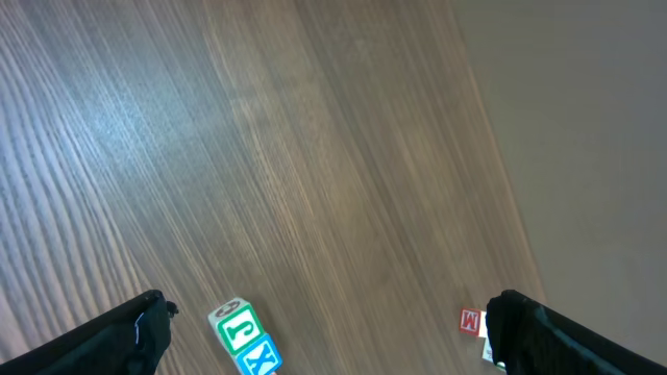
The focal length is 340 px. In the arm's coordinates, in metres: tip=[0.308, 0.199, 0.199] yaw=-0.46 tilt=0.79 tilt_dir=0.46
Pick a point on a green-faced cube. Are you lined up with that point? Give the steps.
Green-faced cube: pixel (232, 319)
Where the gripper would land if it went straight down: (194, 261)
Error right in the picture ≈ 0.026 m
Error up in the picture ≈ -0.043 m
Picture right, in the arm's axes = (cos(yaw), sin(yaw)) = (cos(-0.46), sin(-0.46)) = (0.896, -0.444)
Picture up, in the arm's axes = (-sin(yaw), cos(yaw)) = (0.444, 0.896)
Move = error right × picture right + error up × picture up = 0.026 × (0.896, -0.444) + (-0.043) × (0.444, 0.896) = (0.004, -0.050) m
Goal = tip + move = (0.308, 0.199) + (0.004, -0.050) = (0.312, 0.149) m
Length of the move = √(0.004² + (-0.050)²) = 0.050 m
Lined up (within 0.02 m)? 0.050 ≥ 0.02, so no
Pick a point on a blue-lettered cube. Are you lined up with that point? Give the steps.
Blue-lettered cube: pixel (261, 350)
Where the gripper would land if it went straight down: (194, 261)
Error right in the picture ≈ 0.049 m
Error up in the picture ≈ -0.069 m
Picture right, in the arm's axes = (cos(yaw), sin(yaw)) = (cos(-0.46), sin(-0.46)) = (0.896, -0.444)
Picture up, in the arm's axes = (-sin(yaw), cos(yaw)) = (0.444, 0.896)
Move = error right × picture right + error up × picture up = 0.049 × (0.896, -0.444) + (-0.069) × (0.444, 0.896) = (0.013, -0.084) m
Goal = tip + move = (0.308, 0.199) + (0.013, -0.084) = (0.321, 0.115) m
Length of the move = √(0.013² + (-0.084)²) = 0.085 m
Lined up (within 0.02 m)? 0.085 ≥ 0.02, so no
